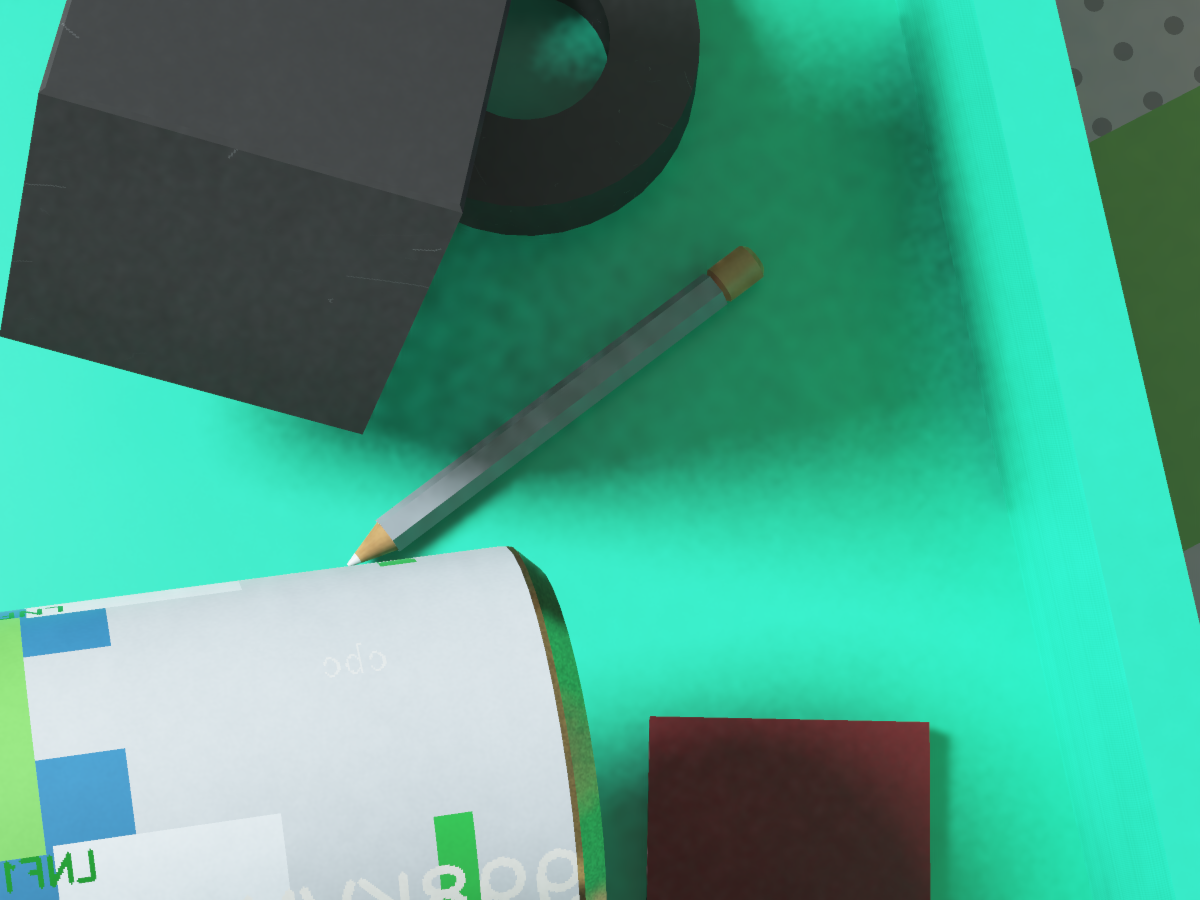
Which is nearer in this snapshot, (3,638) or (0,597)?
(3,638)

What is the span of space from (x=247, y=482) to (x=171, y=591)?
9.6 cm

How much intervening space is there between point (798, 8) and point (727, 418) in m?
0.083

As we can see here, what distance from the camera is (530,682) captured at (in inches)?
18.04

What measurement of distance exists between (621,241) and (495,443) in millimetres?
48

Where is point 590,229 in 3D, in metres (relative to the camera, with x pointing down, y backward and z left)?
(-0.042, -0.583, 0.002)

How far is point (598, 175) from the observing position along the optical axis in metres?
0.566

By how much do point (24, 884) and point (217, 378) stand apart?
0.115m

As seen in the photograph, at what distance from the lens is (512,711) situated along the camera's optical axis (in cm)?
45.6

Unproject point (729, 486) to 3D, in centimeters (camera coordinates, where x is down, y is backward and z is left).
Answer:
(0.7, -57.3, -2.4)

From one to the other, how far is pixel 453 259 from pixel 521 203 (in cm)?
2.4

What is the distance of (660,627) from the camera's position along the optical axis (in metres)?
0.567

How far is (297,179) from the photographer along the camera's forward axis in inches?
18.01

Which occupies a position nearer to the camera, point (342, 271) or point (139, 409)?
point (342, 271)

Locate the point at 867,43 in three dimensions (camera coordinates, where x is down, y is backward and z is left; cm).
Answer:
(-7.9, -59.2, -5.2)

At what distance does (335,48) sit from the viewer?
1.517 ft

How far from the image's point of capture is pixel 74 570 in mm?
568

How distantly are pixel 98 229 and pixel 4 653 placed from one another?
0.071 meters

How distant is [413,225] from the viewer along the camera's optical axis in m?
0.464

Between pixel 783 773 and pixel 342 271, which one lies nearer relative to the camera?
pixel 342 271

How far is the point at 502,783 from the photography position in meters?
0.453
